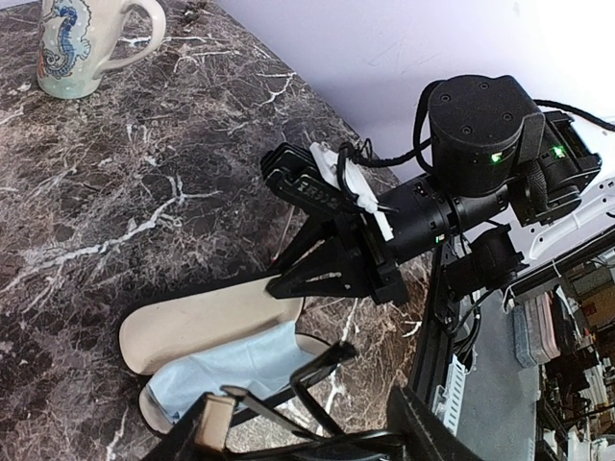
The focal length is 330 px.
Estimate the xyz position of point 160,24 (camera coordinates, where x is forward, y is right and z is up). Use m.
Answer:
(0.217, -0.114, 0.170)

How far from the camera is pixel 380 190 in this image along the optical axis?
21.21 inches

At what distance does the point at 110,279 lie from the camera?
219 mm

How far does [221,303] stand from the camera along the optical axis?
241 millimetres

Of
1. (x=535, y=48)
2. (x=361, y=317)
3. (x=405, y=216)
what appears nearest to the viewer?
(x=405, y=216)

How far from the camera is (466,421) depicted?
0.389 meters

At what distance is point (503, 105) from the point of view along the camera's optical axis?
15.6 cm

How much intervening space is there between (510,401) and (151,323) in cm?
65.5

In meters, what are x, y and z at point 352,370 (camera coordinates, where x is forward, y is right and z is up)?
(0.319, 0.055, -0.143)

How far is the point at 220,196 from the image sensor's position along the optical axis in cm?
32.4

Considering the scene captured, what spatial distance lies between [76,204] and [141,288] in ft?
0.293

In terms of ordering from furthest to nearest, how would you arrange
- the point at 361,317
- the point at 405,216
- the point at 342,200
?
the point at 361,317 > the point at 405,216 > the point at 342,200

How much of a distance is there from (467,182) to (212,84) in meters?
0.356

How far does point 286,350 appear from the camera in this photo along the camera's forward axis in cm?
26.8

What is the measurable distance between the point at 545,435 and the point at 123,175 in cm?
97.3

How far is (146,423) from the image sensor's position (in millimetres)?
183

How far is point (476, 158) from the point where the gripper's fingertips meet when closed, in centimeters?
15.3

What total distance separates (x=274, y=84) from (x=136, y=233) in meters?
0.364

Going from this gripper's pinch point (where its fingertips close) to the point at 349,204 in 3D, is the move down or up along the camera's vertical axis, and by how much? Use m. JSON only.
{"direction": "up", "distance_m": 0.071}

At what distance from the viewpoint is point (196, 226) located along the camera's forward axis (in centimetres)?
29.1

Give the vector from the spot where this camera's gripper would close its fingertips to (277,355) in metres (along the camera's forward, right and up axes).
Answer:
(0.167, -0.021, -0.048)

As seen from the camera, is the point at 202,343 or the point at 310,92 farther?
the point at 310,92

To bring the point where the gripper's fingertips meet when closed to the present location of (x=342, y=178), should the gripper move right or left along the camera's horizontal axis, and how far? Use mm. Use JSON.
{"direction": "right", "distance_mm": 22}

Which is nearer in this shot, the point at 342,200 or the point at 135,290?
the point at 342,200

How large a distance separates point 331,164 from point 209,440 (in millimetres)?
152

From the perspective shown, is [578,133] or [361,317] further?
[361,317]

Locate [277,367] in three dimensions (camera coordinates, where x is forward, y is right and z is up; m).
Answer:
(0.249, -0.018, -0.108)
